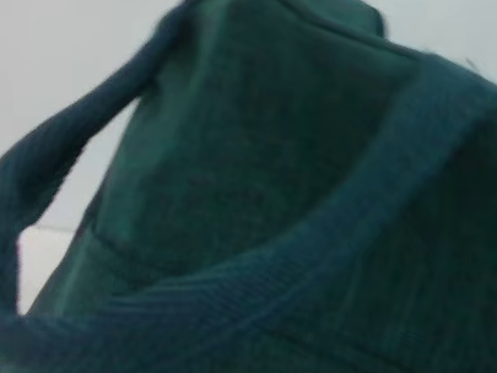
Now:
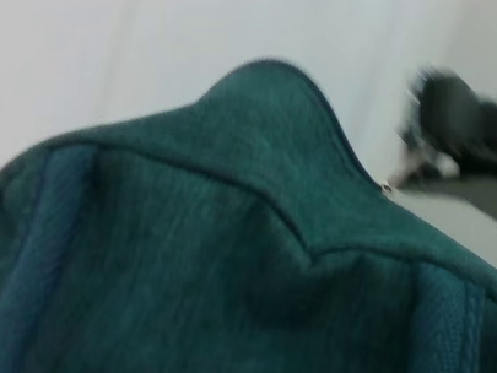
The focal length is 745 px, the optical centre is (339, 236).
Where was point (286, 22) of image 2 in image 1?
[444, 29]
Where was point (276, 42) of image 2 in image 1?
[430, 46]
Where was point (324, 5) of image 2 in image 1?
[483, 21]
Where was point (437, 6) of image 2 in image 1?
out of view
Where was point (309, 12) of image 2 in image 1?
[468, 25]
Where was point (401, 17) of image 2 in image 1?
out of view
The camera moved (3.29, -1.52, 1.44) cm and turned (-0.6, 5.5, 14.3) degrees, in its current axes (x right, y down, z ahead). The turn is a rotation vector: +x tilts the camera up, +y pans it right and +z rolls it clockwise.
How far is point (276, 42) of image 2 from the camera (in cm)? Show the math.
Match in image 1: (430, 46)
Lens distortion: small
Without the rotation = (430, 46) rotated by (0.6, -5.5, -14.3) degrees = (308, 31)
Disparity in x = 308 - 276 = 32 px
Pixels from centre = 308 - 339 = -31 px
Depth = (focal length × move right - pixels from centre × move ahead) / disparity = (745 × 3.29 - (-31) × 1.44) / 32 = (2451.05 - (-44.64)) / 32 = 2495.69 / 32 = 78.0 cm
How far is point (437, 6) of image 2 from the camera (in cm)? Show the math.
Match in image 1: out of view, so can't triangulate
Estimated depth ≈ 132.1 cm
